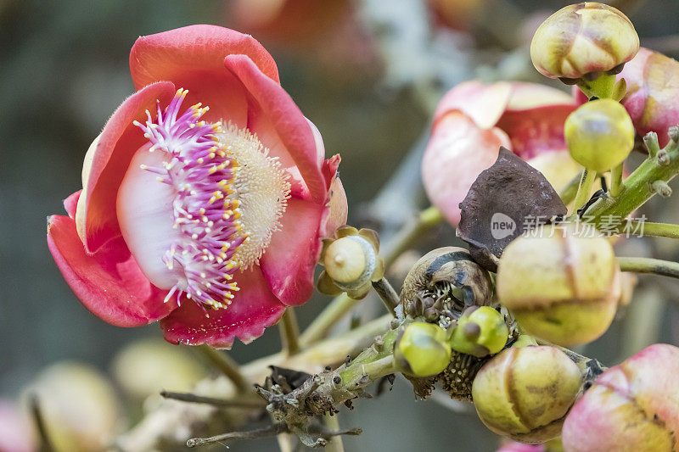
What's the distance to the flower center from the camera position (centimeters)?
25.9 cm
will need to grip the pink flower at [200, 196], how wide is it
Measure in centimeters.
7.4 cm
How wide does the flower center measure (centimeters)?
4.0 cm
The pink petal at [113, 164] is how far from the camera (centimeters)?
26.3 cm
